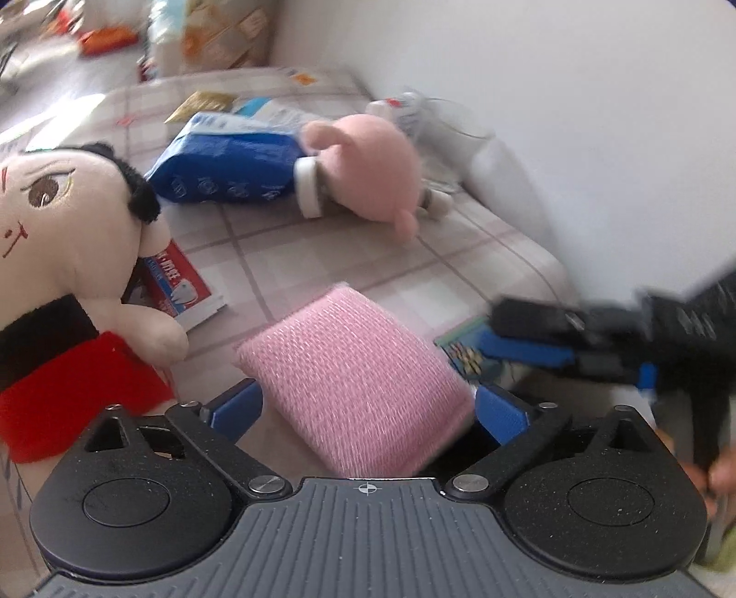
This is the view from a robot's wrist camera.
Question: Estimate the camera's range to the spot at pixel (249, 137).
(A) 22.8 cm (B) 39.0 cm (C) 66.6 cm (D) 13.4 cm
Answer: (A) 22.8 cm

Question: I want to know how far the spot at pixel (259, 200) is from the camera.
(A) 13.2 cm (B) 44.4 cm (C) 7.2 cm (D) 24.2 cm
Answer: (D) 24.2 cm

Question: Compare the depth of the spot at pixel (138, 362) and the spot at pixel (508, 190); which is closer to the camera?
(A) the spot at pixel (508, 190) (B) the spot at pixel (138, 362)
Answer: (B) the spot at pixel (138, 362)

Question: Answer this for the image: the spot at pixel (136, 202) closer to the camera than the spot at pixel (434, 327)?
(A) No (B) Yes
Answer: (B) Yes

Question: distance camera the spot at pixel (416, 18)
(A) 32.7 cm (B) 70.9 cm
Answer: (A) 32.7 cm

